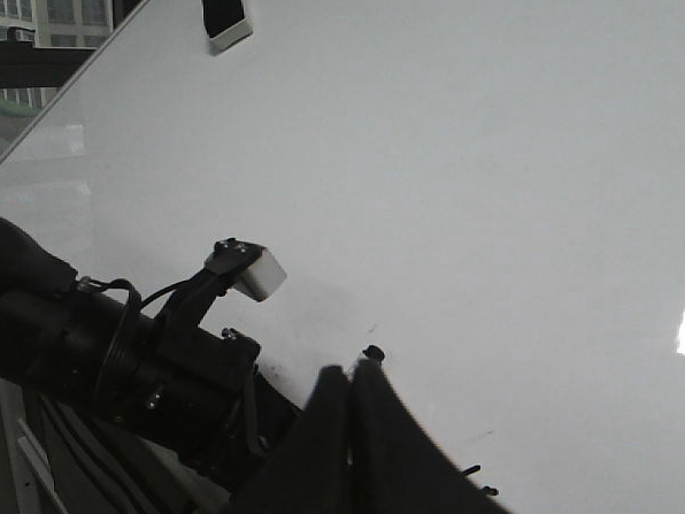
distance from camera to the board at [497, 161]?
17.1 in.
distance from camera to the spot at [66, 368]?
10.5 in.
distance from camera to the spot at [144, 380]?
11.0 in.
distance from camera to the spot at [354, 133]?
20.6 in.
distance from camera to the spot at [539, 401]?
13.1 in.
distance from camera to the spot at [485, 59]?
19.4 in.
